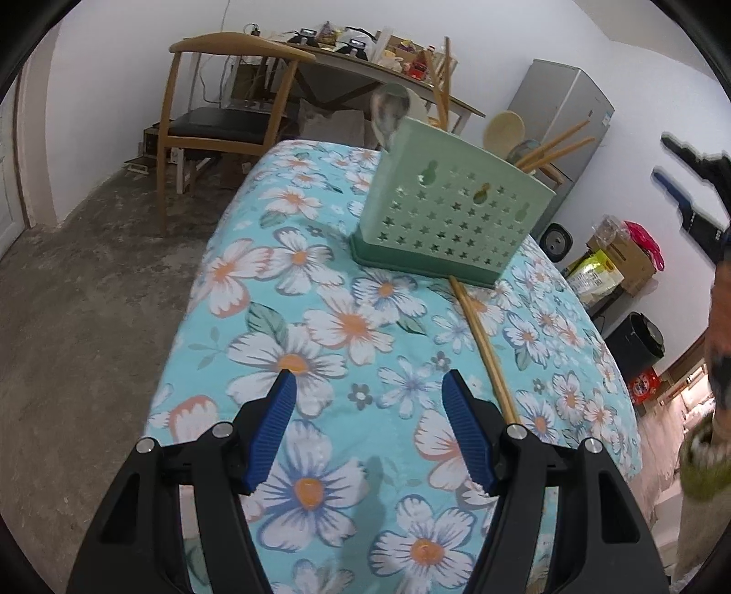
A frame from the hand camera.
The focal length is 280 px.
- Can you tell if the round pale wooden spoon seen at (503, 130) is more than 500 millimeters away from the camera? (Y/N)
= N.
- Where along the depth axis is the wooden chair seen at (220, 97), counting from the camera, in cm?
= 115.6
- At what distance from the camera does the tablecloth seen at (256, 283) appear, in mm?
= 188
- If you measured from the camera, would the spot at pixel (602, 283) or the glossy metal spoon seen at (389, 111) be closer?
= glossy metal spoon seen at (389, 111)
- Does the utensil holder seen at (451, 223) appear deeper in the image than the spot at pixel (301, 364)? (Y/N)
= Y.
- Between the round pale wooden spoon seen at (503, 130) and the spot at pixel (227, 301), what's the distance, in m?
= 0.303
